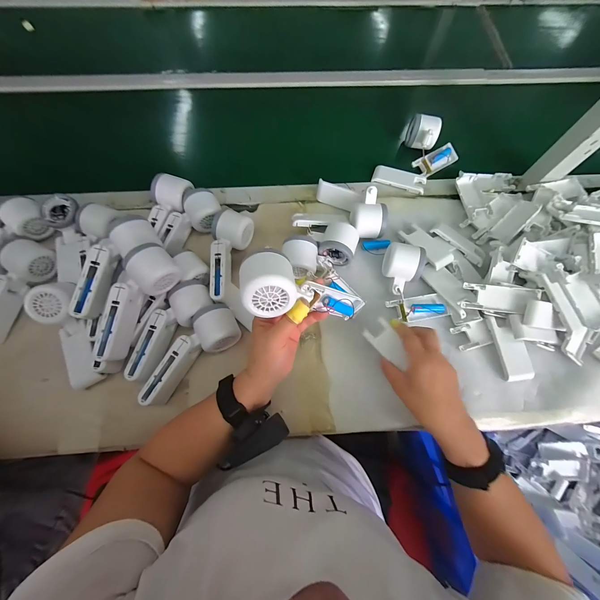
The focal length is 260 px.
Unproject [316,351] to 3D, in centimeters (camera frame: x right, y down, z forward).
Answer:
(2.6, 8.1, 41.2)

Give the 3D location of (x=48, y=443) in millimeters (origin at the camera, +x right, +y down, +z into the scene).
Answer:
(-350, 199, 363)

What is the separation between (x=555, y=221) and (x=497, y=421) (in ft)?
1.181

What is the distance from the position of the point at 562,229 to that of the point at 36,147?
3.697 ft

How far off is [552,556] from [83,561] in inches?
17.12

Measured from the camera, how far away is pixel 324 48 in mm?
822

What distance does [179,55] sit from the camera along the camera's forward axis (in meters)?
0.892

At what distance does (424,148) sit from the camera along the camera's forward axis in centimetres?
51.3

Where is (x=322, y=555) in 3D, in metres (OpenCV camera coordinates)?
(0.019, 0.219, 0.224)

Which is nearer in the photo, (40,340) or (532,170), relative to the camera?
(40,340)

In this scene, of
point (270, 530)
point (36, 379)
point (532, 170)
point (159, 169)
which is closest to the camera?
point (270, 530)

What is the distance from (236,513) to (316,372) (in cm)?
20.1

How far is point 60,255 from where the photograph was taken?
41.6cm

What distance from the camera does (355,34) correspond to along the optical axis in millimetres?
781

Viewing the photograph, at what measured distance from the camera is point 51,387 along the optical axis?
395mm

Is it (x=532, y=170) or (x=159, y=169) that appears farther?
(x=159, y=169)

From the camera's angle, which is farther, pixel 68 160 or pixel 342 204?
pixel 68 160

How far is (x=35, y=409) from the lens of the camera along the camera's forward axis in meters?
0.381

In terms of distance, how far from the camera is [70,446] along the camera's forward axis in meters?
0.358

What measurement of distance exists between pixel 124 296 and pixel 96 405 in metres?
0.164

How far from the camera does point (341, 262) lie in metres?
0.445

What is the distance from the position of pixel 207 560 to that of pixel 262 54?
119.3cm

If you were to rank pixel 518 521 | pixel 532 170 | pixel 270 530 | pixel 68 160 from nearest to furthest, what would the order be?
pixel 270 530
pixel 518 521
pixel 532 170
pixel 68 160
